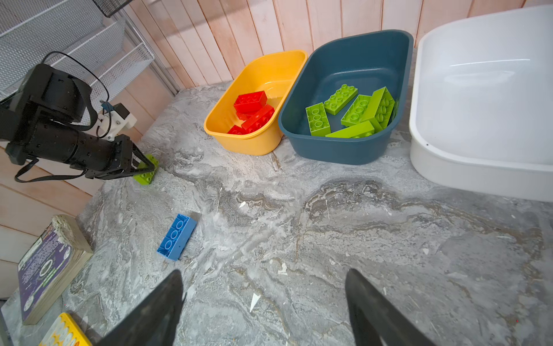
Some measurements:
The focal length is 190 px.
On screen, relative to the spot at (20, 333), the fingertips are higher.
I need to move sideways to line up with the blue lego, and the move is 6 inches left.
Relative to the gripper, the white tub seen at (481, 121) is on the right.
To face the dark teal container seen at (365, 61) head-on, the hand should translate 8 inches right and 4 inches up.
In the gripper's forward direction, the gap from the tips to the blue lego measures 7 inches.
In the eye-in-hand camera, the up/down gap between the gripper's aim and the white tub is 1 inch up.
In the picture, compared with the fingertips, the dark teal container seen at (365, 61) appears higher.
